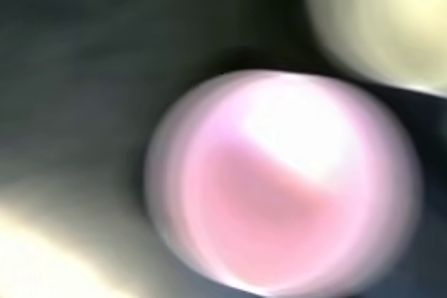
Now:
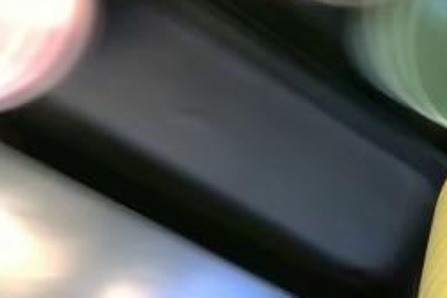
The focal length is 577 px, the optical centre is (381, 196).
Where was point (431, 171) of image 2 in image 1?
out of view
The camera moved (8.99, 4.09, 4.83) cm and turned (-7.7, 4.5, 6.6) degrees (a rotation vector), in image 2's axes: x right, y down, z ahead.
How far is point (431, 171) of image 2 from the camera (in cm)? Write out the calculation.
In image 1: out of view, so can't triangulate
Depth ≈ 30.0 cm
